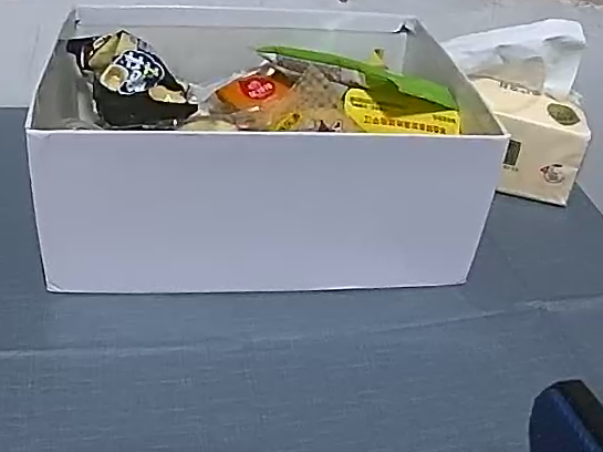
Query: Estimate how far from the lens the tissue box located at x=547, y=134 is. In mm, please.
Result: 514 mm.
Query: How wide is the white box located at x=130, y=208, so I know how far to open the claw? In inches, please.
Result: 11.0 in.
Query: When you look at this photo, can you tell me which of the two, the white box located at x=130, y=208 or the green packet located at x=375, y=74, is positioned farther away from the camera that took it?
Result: The green packet.
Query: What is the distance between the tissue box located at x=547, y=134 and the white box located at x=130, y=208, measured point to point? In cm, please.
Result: 33.7 cm.
